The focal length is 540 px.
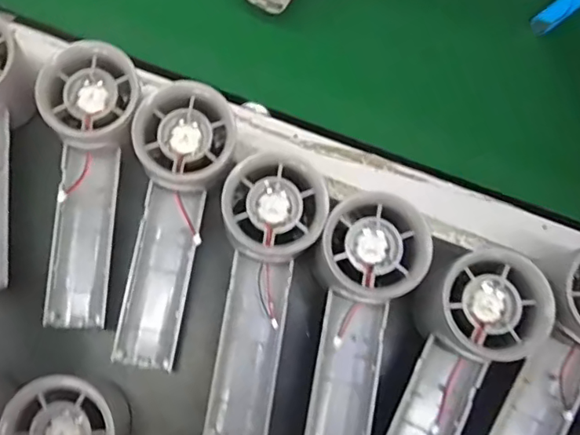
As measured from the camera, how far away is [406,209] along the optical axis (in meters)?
0.306

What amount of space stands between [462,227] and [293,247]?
128mm

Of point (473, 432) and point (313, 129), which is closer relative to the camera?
point (473, 432)

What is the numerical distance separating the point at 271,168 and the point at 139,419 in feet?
0.578

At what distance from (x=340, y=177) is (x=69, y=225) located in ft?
0.574

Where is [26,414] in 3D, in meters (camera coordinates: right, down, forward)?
(-0.134, 0.101, 0.258)

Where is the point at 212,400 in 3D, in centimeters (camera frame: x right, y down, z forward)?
(-4.3, 10.1, 29.1)

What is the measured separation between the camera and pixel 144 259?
308 millimetres

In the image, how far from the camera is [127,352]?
29.4cm

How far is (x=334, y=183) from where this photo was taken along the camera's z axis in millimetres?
362

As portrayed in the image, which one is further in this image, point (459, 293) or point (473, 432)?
point (473, 432)

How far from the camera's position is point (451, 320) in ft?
0.972

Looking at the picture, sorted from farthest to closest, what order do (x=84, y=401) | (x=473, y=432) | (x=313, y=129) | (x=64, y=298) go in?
(x=313, y=129) > (x=473, y=432) > (x=64, y=298) > (x=84, y=401)

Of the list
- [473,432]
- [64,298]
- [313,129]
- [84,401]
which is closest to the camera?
[84,401]

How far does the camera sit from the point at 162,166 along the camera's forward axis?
29.7 cm

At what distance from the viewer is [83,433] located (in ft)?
0.871

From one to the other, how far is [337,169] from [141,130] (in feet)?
0.440

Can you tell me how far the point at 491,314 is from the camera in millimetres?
306

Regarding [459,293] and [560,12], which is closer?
[459,293]

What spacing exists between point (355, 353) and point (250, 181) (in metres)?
0.115

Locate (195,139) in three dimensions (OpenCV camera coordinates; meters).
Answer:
(-0.056, -0.045, 0.308)

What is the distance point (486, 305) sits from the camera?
0.307 meters

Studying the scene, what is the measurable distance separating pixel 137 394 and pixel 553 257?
0.277 metres
